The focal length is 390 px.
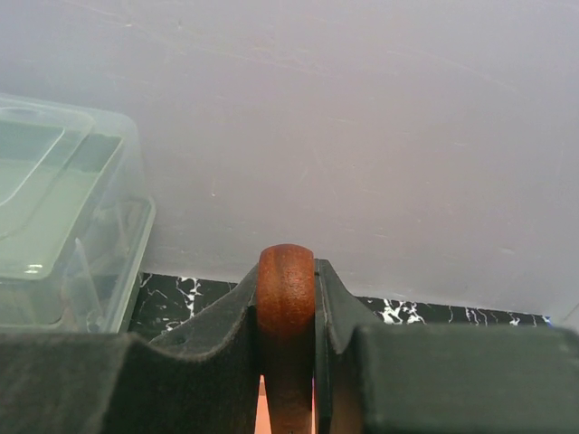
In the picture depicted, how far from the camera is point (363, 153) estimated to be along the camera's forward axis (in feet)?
1.321

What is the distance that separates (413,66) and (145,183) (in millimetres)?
278

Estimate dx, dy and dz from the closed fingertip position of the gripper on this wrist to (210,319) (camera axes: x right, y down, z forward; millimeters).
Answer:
(-18, 3, -62)

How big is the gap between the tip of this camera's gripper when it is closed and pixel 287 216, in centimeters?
30.1

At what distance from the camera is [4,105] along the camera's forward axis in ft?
1.005

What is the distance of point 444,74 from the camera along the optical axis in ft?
1.156

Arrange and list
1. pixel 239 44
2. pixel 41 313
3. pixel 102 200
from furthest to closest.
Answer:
1. pixel 239 44
2. pixel 102 200
3. pixel 41 313

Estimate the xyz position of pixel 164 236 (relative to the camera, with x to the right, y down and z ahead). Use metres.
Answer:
(-0.143, 0.022, 0.459)

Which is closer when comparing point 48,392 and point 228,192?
point 48,392

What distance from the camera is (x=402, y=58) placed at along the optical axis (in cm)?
34.4

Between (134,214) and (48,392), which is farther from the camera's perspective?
(134,214)

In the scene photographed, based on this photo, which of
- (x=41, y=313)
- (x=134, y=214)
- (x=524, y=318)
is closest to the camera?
(x=41, y=313)

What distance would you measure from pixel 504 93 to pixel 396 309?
0.960 feet

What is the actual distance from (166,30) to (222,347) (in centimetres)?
33.0

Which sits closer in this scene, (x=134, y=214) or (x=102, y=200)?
(x=102, y=200)

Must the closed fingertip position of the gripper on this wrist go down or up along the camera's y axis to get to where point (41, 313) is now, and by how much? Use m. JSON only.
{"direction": "down", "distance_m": 0.039}

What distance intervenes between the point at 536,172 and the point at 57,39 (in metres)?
0.481

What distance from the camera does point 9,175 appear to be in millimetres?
250

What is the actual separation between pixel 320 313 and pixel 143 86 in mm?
331

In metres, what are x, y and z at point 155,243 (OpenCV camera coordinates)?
(-0.155, 0.031, 0.462)

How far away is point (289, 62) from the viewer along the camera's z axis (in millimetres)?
347

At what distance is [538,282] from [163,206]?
0.503 meters

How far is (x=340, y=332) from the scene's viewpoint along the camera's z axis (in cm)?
7.6

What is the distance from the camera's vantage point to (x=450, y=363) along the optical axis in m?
0.031

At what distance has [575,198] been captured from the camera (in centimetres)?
43.7

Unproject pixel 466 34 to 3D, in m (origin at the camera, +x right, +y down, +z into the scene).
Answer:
(0.154, -0.159, 0.331)

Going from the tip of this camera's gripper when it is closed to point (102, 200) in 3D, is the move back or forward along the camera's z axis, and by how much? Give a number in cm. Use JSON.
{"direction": "forward", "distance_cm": 14.9}
